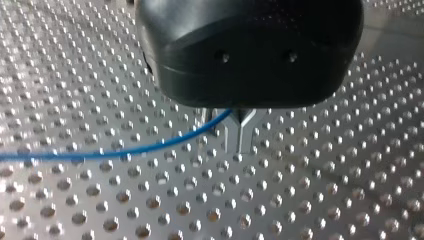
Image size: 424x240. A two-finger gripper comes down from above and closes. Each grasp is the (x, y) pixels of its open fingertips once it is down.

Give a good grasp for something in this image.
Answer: [[99, 134], [221, 165]]

